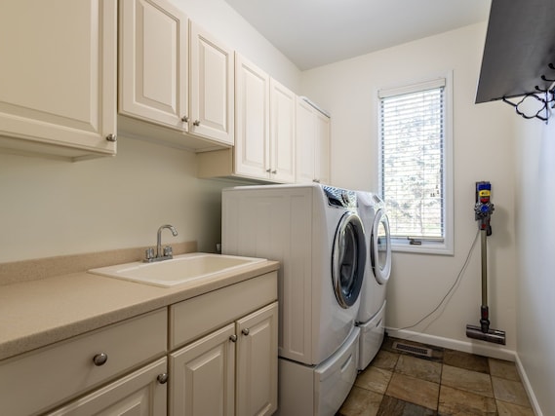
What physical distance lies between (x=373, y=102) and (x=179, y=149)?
197 centimetres

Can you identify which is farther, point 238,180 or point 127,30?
point 238,180

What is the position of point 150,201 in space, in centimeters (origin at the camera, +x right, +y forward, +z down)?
(-74, 175, -4)

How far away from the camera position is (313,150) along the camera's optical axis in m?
2.79

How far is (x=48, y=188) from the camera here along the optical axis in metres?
1.32

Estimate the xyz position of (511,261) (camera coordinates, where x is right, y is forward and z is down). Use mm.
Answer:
(1866, 2260, 427)

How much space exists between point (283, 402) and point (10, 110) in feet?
5.71

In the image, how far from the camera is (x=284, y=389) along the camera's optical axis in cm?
159

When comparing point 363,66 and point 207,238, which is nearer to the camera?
point 207,238

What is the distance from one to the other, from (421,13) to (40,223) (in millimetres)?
2878

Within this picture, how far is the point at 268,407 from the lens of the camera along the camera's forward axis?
4.92 feet

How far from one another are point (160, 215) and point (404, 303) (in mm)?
2242

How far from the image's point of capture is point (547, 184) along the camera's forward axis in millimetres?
1464

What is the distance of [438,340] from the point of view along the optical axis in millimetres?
2518

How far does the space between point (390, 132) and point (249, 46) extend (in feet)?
5.00

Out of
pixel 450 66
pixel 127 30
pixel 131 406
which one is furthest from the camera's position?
pixel 450 66

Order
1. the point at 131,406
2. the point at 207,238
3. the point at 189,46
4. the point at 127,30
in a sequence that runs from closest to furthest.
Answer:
1. the point at 131,406
2. the point at 127,30
3. the point at 189,46
4. the point at 207,238

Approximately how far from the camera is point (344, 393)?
1.78m

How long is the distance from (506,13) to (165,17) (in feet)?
4.53

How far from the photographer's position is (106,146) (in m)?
1.17

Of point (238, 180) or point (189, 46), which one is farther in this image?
point (238, 180)

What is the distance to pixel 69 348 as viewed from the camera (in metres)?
0.77

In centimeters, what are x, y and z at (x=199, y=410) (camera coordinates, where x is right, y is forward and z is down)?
(-30, 114, 78)
